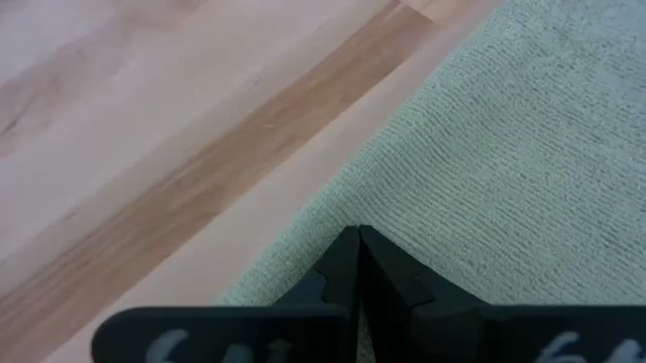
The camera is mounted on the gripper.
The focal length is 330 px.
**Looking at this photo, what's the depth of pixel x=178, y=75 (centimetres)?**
13.3

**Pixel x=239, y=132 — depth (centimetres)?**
12.0

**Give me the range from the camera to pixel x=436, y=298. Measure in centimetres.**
6.0

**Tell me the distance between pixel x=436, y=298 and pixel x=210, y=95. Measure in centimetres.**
10.9

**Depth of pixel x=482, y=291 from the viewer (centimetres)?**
9.5

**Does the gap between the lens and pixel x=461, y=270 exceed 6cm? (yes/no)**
Yes.

